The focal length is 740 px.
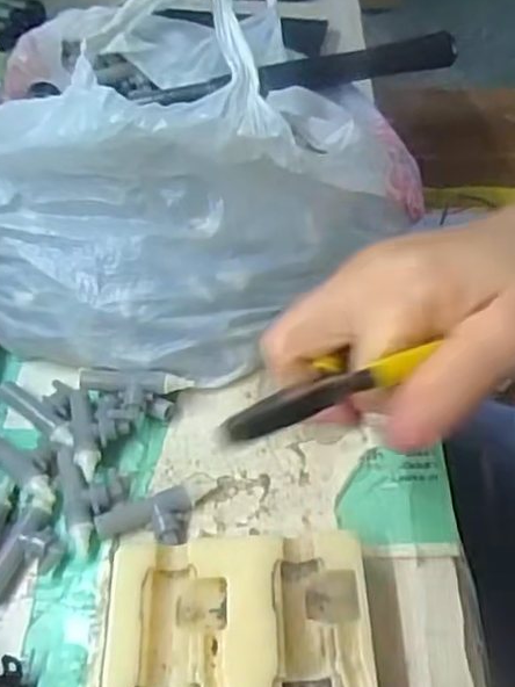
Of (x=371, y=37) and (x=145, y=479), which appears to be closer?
(x=145, y=479)

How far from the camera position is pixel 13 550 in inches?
11.39

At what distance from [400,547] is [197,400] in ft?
0.361

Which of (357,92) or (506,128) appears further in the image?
(506,128)

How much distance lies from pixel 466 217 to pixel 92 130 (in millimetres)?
598

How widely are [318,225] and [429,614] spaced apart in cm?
17.0

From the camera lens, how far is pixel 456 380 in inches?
7.99

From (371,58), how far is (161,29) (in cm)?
12.2

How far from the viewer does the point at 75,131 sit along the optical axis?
287mm

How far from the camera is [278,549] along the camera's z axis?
27.1cm

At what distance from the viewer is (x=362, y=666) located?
246 millimetres

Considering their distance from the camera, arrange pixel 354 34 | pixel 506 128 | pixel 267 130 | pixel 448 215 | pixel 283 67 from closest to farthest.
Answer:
pixel 267 130, pixel 283 67, pixel 354 34, pixel 448 215, pixel 506 128

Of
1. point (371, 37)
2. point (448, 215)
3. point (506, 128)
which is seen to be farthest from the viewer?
point (371, 37)

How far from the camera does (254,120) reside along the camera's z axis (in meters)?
0.284

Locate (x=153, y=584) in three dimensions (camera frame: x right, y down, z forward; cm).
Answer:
(-3.7, 8.5, 26.8)

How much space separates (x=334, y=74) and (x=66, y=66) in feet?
0.517

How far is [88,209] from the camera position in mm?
324

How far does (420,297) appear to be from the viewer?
0.212 m

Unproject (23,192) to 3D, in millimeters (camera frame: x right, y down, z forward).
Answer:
(-102, -67, 327)

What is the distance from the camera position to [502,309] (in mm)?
206

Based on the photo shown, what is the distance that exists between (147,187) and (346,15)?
0.299 m

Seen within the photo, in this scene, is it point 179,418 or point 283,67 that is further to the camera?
point 283,67

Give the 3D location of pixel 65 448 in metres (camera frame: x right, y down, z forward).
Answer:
(-0.081, 0.044, 0.319)
